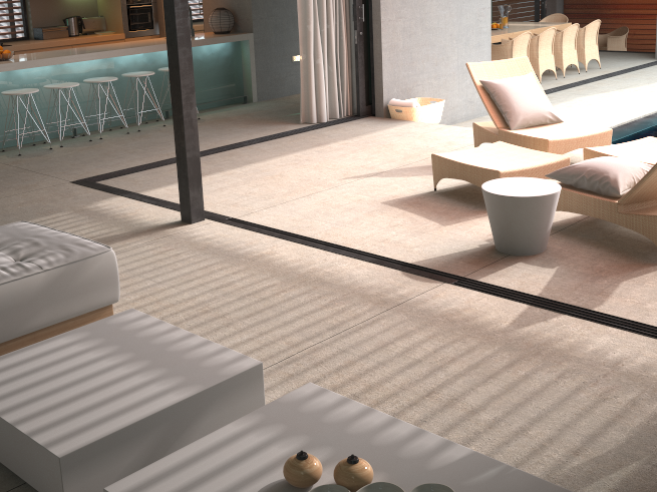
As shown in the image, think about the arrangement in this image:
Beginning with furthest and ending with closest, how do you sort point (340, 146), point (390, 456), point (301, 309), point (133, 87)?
point (133, 87) > point (340, 146) > point (301, 309) > point (390, 456)

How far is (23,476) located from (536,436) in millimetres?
1873

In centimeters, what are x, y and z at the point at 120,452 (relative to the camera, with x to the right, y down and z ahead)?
(-72, 71, 313)

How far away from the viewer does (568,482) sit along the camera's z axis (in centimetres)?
316

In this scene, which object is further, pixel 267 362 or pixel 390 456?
pixel 267 362

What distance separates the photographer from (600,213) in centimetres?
553

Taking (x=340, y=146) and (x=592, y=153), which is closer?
(x=592, y=153)

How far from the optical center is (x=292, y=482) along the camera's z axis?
2.71m

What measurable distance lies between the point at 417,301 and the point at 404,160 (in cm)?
338

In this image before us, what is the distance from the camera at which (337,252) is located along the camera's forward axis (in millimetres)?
5562

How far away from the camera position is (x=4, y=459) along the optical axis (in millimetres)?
3280

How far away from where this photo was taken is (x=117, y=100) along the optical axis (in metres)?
9.60

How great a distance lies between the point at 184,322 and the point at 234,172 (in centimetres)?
336

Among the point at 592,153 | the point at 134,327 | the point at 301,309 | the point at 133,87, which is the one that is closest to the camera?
the point at 134,327

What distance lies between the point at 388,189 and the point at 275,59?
5114 millimetres

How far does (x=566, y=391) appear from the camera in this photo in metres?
3.77

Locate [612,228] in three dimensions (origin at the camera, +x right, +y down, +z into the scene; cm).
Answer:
(185, -12, 585)

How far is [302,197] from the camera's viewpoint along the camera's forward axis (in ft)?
22.7

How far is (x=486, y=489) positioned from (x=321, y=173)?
16.8 feet

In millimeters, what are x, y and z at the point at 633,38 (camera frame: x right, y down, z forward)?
(7235, -4921, 20831)

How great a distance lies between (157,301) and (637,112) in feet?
27.2

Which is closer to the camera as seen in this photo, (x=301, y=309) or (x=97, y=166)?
(x=301, y=309)

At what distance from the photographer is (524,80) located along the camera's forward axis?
793 centimetres
